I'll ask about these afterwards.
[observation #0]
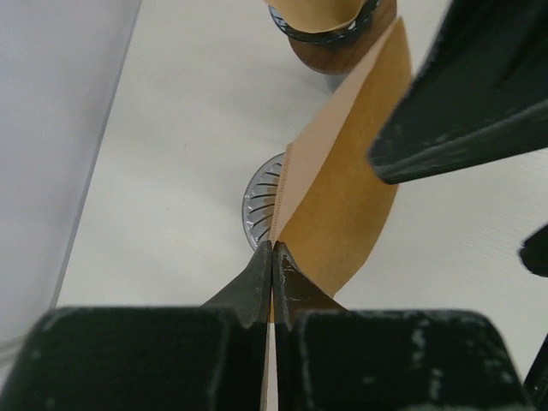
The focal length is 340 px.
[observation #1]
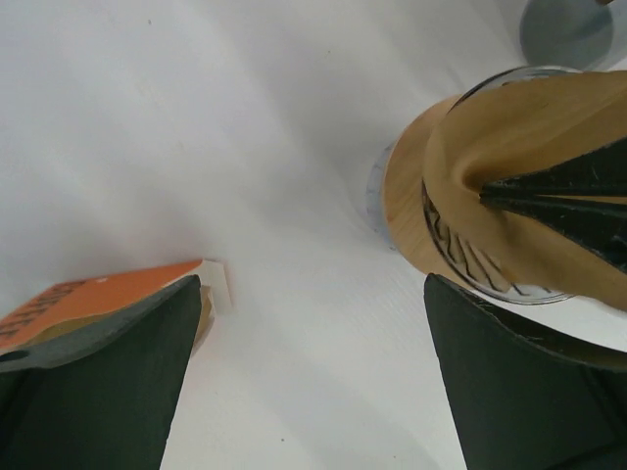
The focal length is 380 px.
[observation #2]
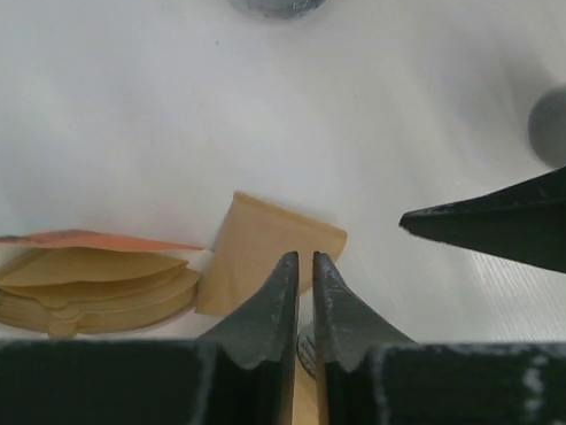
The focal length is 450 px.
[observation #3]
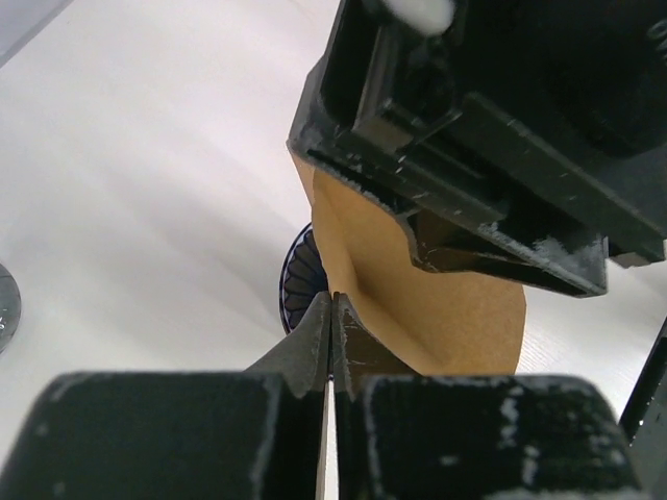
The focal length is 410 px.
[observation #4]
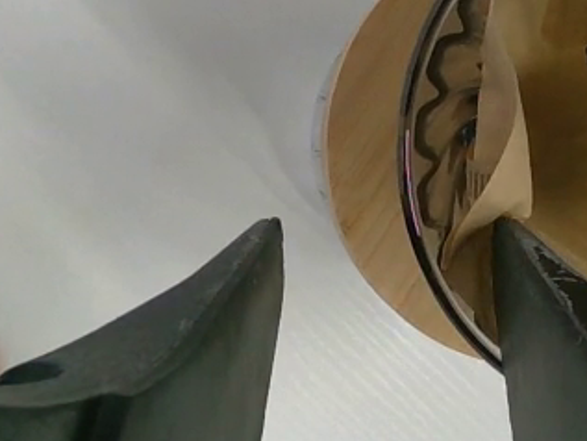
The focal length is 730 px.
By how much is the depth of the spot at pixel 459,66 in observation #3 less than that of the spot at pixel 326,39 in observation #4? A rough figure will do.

9 inches

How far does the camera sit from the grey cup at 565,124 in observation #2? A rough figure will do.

16 inches

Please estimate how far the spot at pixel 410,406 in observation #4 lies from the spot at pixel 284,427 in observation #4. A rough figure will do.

2 inches

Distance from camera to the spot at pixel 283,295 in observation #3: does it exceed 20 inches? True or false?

false

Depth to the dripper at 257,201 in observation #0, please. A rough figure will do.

13 inches

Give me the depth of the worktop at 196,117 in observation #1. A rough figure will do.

13 inches

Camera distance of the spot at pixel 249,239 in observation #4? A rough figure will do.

5 inches

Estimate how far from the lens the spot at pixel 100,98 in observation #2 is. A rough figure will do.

18 inches

